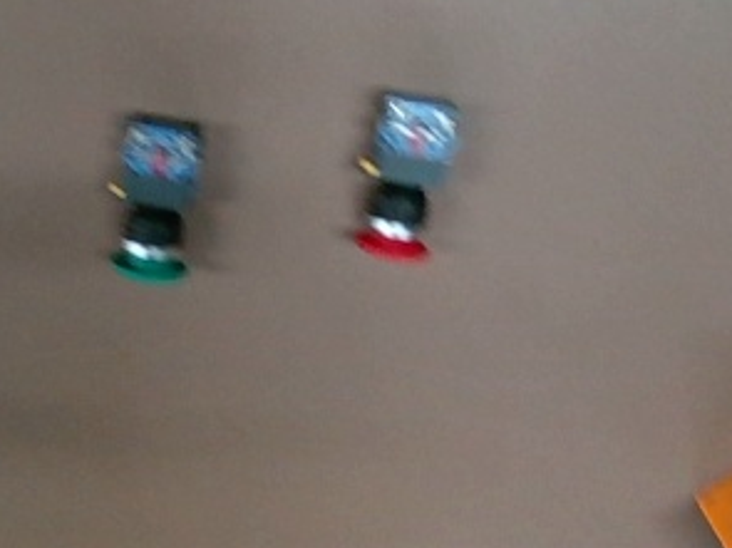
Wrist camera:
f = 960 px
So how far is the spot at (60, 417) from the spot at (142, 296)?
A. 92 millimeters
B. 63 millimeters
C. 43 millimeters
A
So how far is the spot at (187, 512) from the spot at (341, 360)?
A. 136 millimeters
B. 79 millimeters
A
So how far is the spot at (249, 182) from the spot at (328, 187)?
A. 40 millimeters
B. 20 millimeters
A
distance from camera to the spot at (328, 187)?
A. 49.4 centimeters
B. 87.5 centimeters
A
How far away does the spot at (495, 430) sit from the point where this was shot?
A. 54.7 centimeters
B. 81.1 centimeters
A
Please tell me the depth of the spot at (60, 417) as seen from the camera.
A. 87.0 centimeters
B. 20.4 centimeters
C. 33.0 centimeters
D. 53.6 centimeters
D
